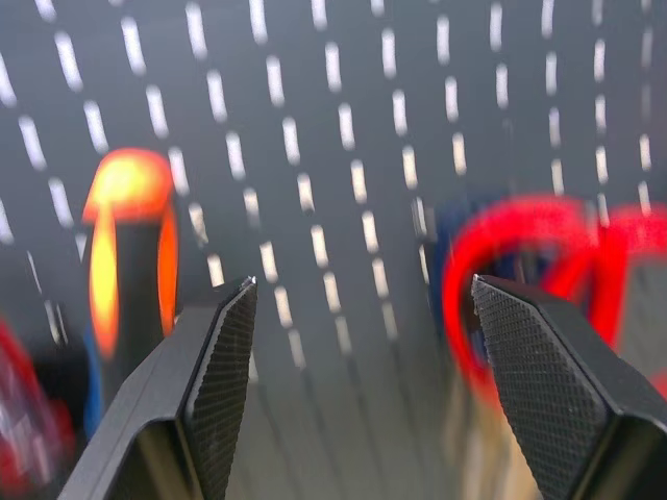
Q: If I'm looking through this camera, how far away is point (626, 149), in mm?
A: About 172 mm.
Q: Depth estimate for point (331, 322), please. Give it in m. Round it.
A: 0.17 m.
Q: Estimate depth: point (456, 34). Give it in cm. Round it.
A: Looks like 15 cm.
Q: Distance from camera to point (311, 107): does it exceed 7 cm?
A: Yes
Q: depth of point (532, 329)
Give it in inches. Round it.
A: Somewhere near 3 in.
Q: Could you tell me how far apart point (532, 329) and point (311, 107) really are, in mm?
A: Looks like 112 mm.
